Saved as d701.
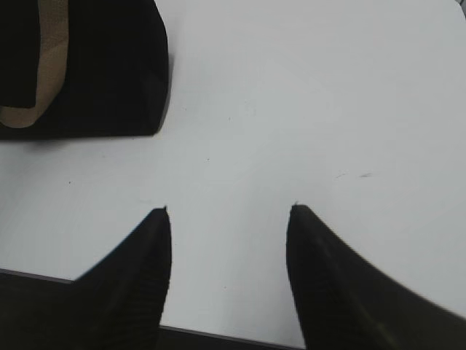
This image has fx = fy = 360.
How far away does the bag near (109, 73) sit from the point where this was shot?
Approx. 14.2 inches.
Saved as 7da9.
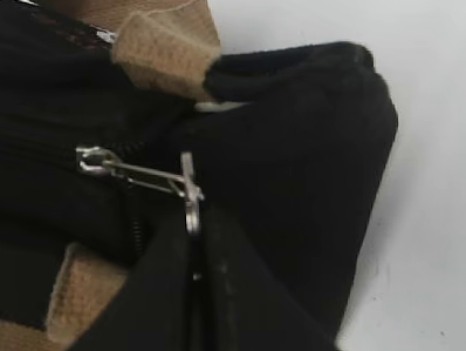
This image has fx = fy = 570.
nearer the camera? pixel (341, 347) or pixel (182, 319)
Pixel (182, 319).
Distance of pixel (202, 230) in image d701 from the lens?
Approx. 13.5 inches.
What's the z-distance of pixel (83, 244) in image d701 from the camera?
Approx. 13.5 inches.
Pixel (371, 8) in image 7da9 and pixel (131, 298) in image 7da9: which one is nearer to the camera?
Pixel (131, 298) in image 7da9.
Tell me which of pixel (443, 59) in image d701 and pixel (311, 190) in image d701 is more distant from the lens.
Pixel (443, 59) in image d701.
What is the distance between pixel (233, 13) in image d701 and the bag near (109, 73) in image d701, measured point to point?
Approx. 10.0 inches.
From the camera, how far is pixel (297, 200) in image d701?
Approx. 14.1 inches.
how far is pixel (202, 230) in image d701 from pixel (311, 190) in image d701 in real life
Approx. 4.6 inches.
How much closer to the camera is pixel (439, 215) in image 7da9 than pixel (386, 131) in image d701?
4.4 inches.
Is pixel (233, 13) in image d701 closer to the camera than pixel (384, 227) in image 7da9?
No.
